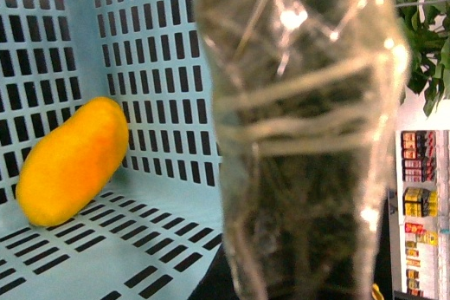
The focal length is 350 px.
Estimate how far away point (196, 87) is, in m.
0.279
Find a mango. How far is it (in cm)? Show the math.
Location: (73, 161)
Edges: (21, 207), (126, 121)
Apparent size = √((126 - 21)² + (207 - 121)²) = 136 px
Real size ≈ 10.9 cm
Distance from the camera = focal length · real size / apparent size = 350 · 10.9 / 136 = 28.1 cm
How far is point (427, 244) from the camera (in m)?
0.090
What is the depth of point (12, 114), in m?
0.284
